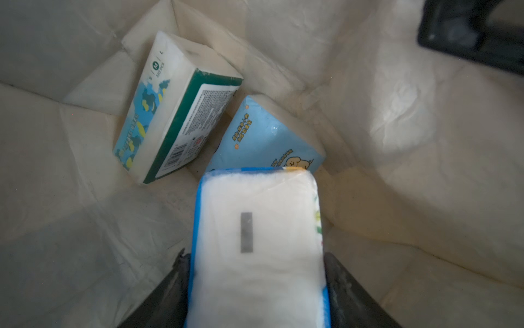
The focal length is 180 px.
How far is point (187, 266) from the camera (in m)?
0.08
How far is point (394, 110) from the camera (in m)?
0.10
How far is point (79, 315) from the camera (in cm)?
11.7
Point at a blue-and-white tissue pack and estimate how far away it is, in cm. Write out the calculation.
Position in the image: (257, 278)
Edges: (192, 247), (322, 247)
Span in pixels = 322 − 192 = 130 px
Physical span ≈ 5.8 cm
Depth = focal length × physical span ÷ span in pixels = 180 × 5.8 ÷ 130 = 8.0 cm
